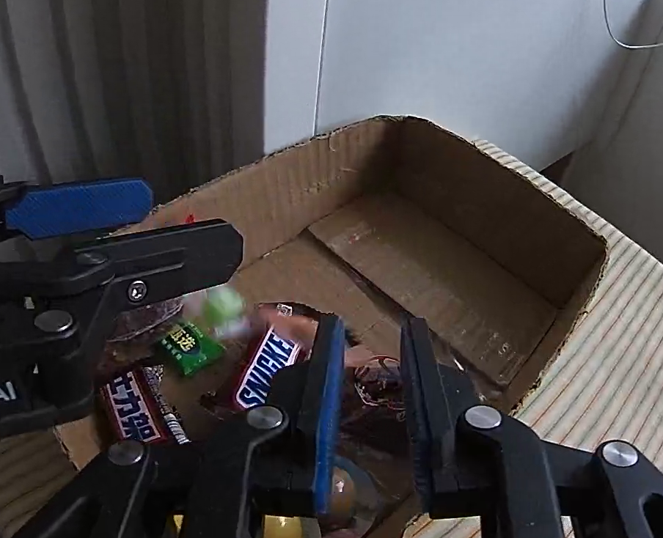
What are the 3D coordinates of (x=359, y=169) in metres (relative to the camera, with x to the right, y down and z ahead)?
(0.018, -0.064, 0.287)

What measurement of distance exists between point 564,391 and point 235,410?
17.3 cm

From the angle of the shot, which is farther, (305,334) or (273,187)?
(273,187)

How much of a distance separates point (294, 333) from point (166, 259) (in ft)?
0.352

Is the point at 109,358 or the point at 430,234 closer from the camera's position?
the point at 109,358

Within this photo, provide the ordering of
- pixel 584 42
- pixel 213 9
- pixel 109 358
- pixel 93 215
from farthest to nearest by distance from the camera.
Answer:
pixel 584 42 > pixel 213 9 > pixel 109 358 > pixel 93 215

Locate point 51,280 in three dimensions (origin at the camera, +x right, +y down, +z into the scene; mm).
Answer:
(-55, 4, 77)

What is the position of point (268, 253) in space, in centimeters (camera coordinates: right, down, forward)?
(-3.8, -0.9, 26.8)

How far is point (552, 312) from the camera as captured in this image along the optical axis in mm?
252

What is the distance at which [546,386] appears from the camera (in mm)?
222

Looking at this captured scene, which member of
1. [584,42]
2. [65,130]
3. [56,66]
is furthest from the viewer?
[584,42]

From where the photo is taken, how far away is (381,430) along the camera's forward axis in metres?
0.182

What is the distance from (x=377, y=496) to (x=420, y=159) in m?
0.207

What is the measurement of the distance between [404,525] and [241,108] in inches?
8.52

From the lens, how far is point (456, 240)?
287mm

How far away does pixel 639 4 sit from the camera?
1.477ft

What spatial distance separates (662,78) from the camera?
51.1 cm

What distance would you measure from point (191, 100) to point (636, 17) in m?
0.617

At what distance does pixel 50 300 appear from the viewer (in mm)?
77

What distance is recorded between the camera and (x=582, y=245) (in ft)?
0.727

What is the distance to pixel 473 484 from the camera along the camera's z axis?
6.6 cm

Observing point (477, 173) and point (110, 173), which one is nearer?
point (477, 173)

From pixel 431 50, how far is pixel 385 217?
0.120 m
